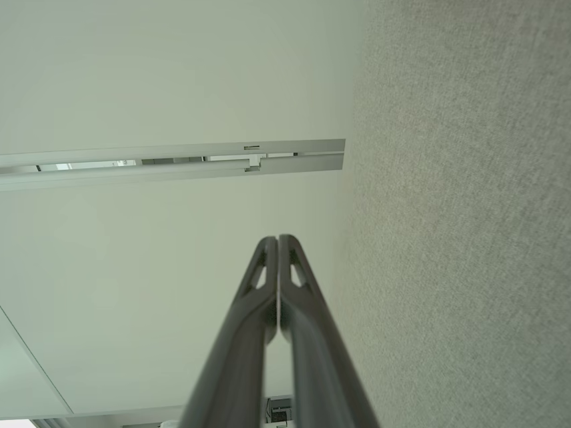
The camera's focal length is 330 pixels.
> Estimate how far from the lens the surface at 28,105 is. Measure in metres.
Approx. 0.660 m
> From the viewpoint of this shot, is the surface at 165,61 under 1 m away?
Yep
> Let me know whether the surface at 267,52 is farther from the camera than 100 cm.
Nope
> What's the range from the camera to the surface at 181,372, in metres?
Approx. 1.150 m
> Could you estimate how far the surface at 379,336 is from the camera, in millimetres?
Approx. 332 mm
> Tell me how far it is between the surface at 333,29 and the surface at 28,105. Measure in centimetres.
Approx. 65.3 cm
